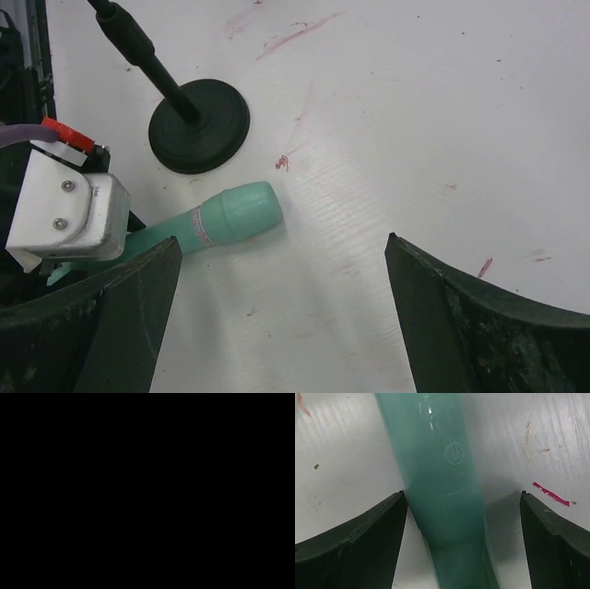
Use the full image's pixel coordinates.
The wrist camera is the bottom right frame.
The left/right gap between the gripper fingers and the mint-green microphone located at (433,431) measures 0.9 centimeters left.
